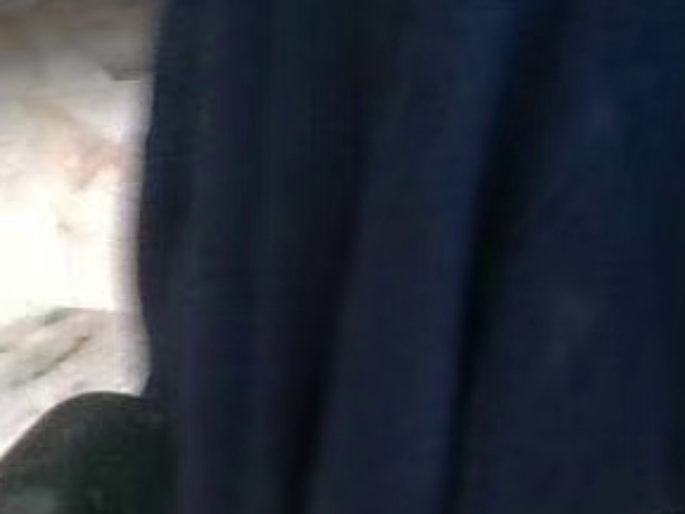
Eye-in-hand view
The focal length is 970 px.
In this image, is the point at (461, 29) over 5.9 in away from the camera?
No.
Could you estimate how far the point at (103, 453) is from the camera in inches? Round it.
3 in or so.
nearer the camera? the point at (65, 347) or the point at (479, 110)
The closer one is the point at (479, 110).
